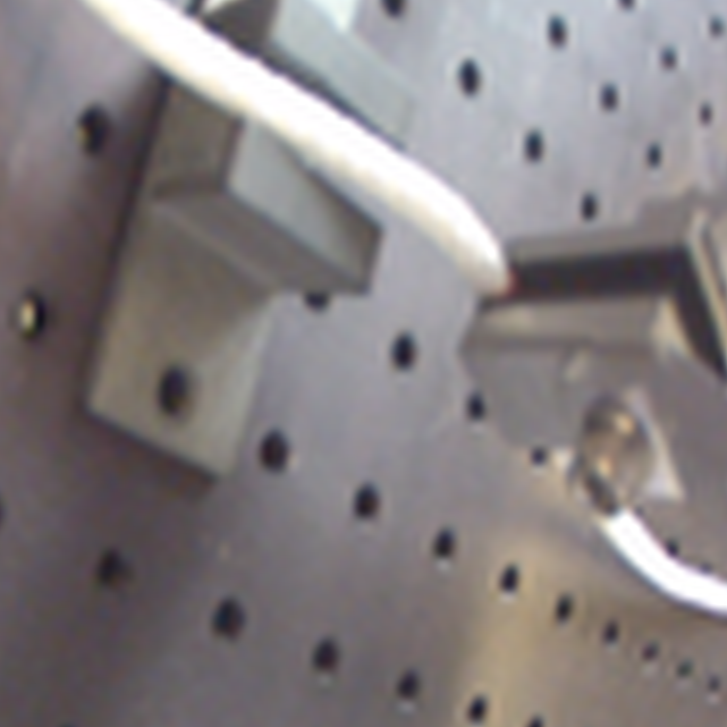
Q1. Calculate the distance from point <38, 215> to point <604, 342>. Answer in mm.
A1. Straight line: 86 millimeters.

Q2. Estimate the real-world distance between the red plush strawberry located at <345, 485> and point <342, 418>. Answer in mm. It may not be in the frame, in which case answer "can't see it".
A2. can't see it

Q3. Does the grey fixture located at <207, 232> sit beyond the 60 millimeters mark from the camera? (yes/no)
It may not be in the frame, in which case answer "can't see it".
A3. Yes

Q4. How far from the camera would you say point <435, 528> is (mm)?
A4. Close to 193 millimeters.

